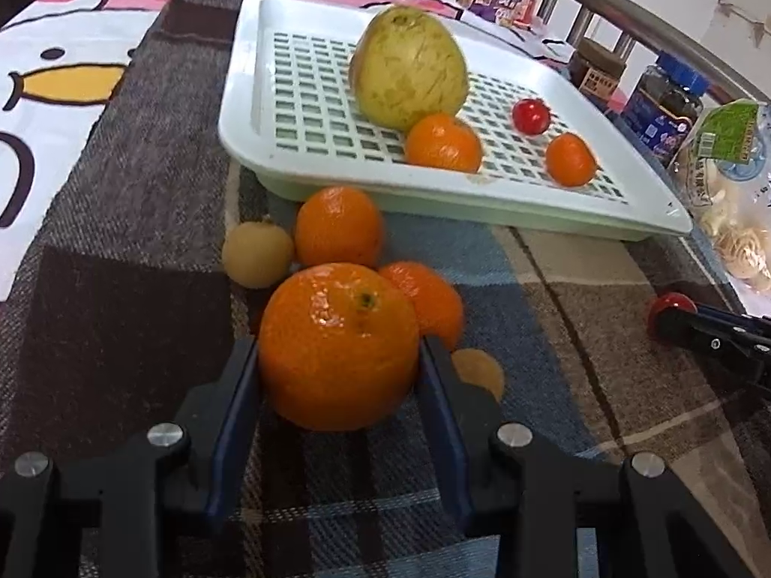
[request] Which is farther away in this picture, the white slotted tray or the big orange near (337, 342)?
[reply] The white slotted tray.
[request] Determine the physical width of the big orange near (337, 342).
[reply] About 0.038 m.
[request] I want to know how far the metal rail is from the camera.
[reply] About 0.593 m.
